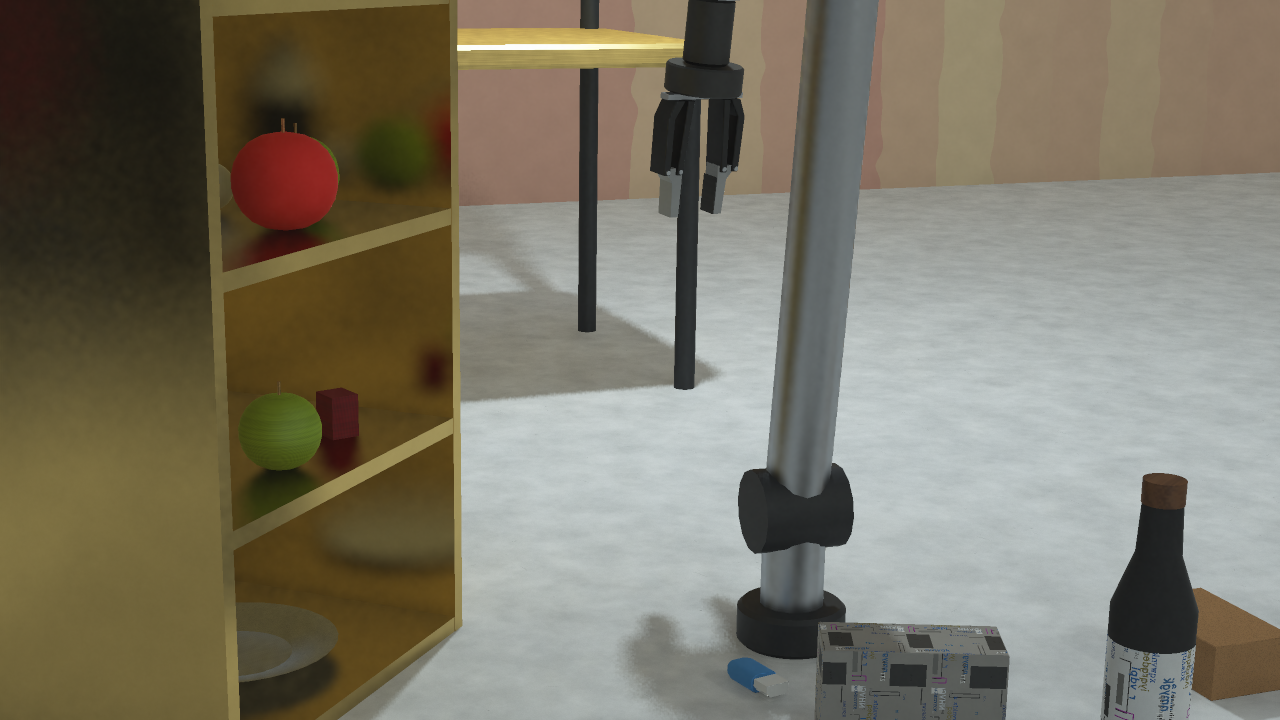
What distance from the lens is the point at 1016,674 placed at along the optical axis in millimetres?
1468

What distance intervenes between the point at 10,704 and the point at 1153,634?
816 millimetres

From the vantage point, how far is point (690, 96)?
1.659 meters

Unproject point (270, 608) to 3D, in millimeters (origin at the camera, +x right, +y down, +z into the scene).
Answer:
(-315, 212, 1512)

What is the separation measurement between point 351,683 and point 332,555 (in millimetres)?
198

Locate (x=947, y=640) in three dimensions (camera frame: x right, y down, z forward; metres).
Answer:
(0.230, 0.209, 1.323)

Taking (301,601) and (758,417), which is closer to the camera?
(301,601)

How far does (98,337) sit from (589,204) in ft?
5.040

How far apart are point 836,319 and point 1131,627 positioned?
0.347 meters

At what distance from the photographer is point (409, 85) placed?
1446mm

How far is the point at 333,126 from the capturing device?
148.0 cm

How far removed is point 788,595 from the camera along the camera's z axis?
1495 millimetres

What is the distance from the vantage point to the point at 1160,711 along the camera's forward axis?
1.227 metres

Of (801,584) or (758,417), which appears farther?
(758,417)

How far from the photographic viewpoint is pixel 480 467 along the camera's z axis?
6.629 ft

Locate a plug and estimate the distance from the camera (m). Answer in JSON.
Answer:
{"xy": [756, 677], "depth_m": 1.419}

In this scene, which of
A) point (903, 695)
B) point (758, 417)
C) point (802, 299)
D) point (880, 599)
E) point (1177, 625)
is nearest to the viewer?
point (1177, 625)

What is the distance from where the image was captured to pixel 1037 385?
8.010 ft

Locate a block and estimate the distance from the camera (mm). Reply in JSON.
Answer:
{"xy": [338, 413], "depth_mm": 1423}
